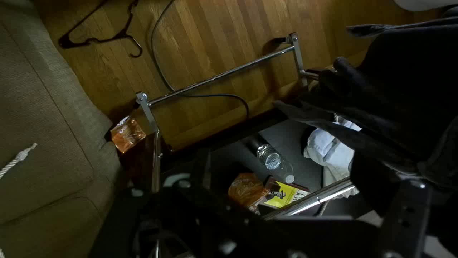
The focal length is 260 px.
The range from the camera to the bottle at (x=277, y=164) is 834 mm.
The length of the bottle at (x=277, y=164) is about 155 mm.
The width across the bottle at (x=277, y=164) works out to 64 mm.
